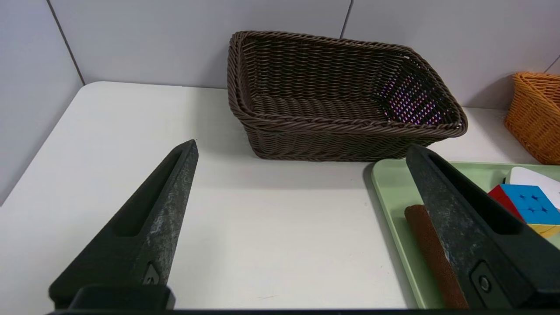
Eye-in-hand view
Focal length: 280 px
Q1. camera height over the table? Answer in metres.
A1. 0.289

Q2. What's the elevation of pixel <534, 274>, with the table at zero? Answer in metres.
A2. 0.232

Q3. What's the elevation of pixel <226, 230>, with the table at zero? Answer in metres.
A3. 0.000

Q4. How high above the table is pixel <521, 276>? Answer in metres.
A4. 0.231

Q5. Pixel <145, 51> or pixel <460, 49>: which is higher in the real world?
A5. pixel <460, 49>

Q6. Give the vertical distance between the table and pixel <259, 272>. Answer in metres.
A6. 0.000

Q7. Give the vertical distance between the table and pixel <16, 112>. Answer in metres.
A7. 0.051

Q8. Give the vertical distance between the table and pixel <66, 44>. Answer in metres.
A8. 0.057

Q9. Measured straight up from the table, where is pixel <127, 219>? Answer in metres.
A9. 0.216

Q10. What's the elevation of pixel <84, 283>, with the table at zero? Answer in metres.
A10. 0.221

